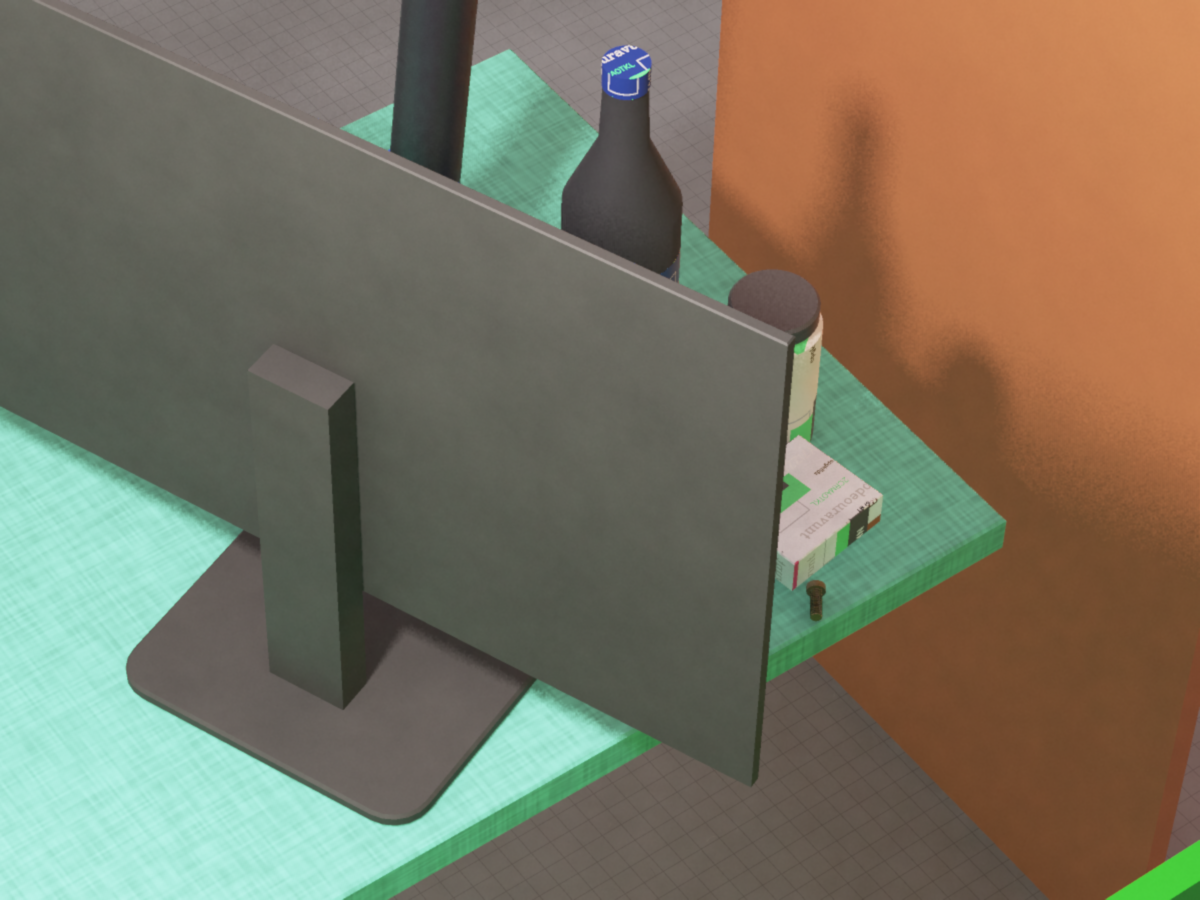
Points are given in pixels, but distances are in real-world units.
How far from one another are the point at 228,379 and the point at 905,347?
812 mm

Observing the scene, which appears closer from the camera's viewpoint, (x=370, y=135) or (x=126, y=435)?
(x=126, y=435)

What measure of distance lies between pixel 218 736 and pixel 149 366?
236mm

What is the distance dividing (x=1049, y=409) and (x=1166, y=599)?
0.161 metres

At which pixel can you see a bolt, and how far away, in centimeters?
[816, 596], 232.9 centimeters

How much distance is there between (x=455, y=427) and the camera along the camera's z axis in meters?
2.051

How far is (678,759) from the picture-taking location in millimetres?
3110

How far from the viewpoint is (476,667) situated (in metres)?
2.285

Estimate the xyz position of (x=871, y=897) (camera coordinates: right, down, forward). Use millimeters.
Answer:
(221, 365, 3020)

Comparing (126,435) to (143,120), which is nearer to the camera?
(143,120)

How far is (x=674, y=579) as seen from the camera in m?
2.030

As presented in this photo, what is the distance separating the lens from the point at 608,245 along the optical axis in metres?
2.290

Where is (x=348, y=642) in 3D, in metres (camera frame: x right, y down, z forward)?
(-0.151, 0.115, 2.223)

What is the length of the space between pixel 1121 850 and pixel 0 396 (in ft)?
3.392

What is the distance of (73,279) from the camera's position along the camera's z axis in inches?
85.34

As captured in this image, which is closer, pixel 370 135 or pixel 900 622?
pixel 370 135

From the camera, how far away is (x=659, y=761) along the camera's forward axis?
3108 millimetres

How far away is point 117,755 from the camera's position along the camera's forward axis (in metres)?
2.247
